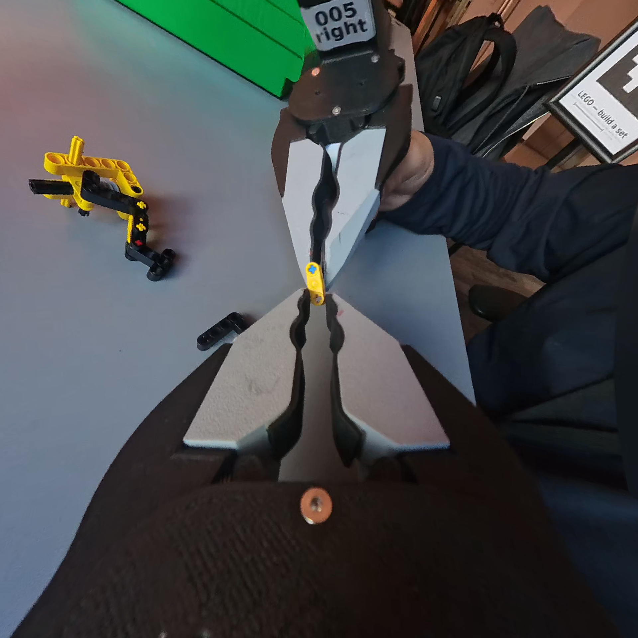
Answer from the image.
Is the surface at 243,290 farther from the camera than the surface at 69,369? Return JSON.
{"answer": true}

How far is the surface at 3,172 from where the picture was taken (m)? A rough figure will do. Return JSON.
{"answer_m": 0.17}

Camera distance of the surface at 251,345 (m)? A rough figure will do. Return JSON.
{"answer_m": 0.09}

